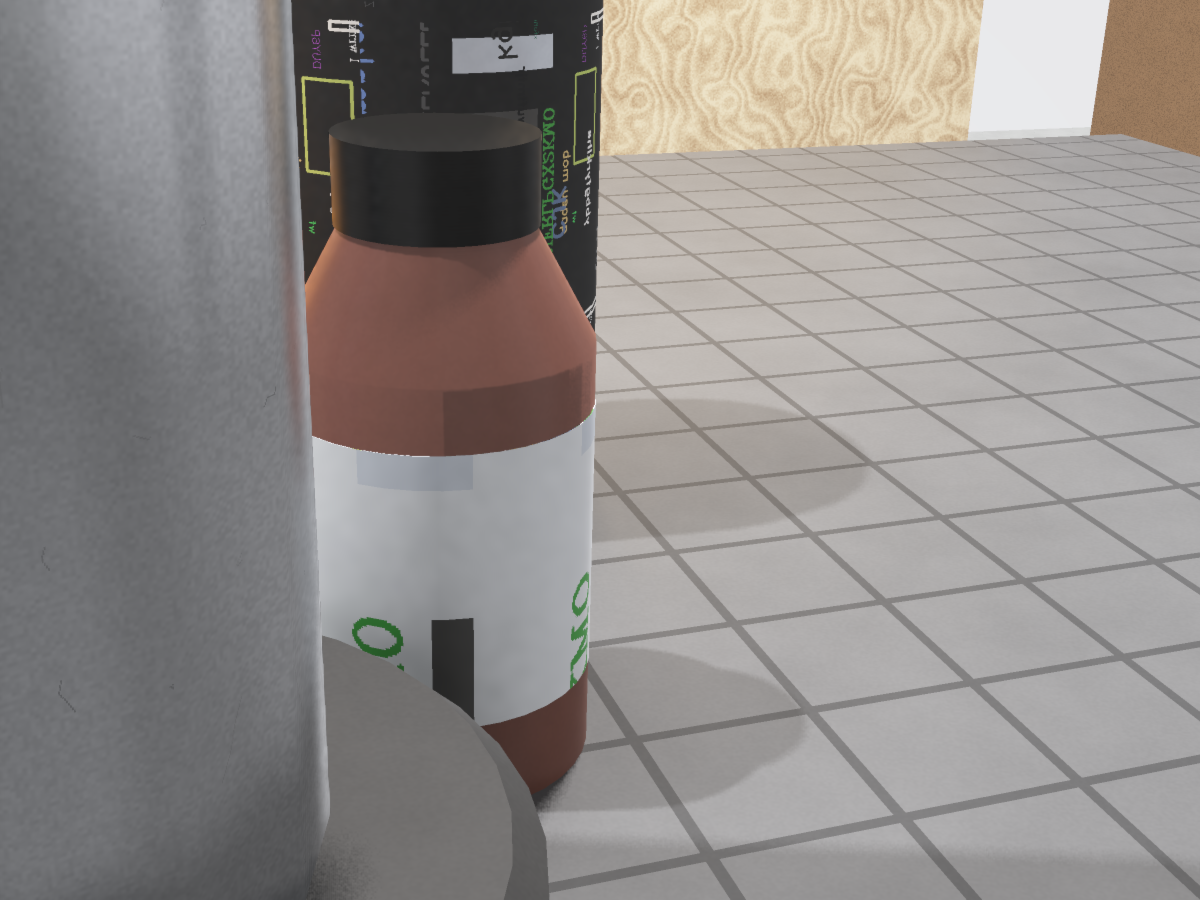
The distance of the spot at pixel <1056, 583> from the bottle at <455, 427> is about 154 millimeters.
The distance between the lens and the bottle at <455, 427> is 207 millimeters.
From the viewpoint of this photo, the spot at pixel <99, 734> is 128 millimeters away.
Given the spot at pixel <345, 92> and the spot at pixel <133, 372>, the farther one from the lens is the spot at pixel <345, 92>.
